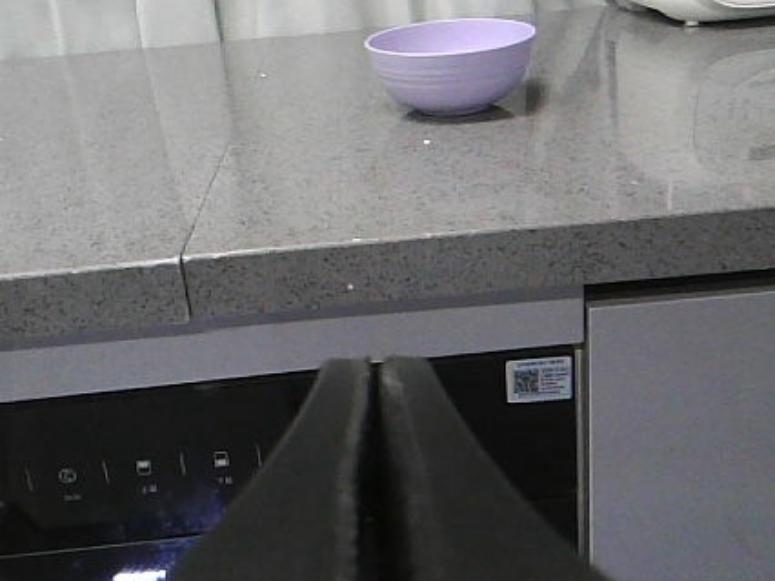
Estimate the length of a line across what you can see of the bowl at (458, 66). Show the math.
Real span ≈ 11.6 cm
Endpoints: (373, 66), (526, 66)
Span in pixels = 526 - 373 = 153 px
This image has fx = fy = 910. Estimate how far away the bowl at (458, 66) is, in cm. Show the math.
Distance from the camera = focal length · real span / span in pixels = 910 · 11.6 / 153 = 69.0 cm
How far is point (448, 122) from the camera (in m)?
0.701
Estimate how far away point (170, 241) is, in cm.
52.9
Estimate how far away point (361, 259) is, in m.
0.508
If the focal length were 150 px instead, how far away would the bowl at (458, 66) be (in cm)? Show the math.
Distance from the camera = focal length · real span / span in pixels = 150 · 11.6 / 153 = 11.4 cm
